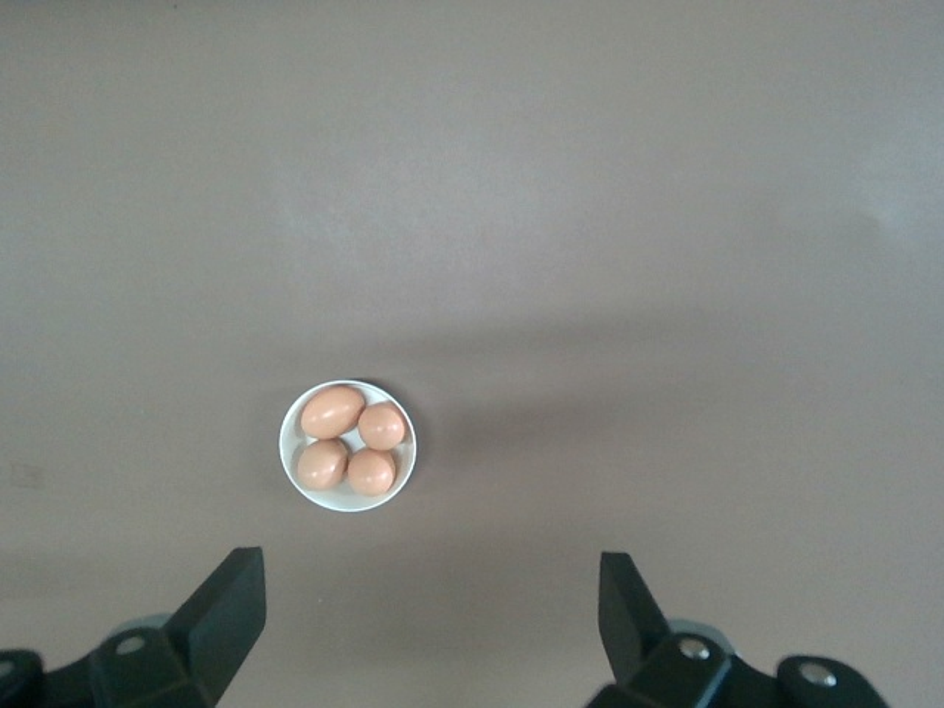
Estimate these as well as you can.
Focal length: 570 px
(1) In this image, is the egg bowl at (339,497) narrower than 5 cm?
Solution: no
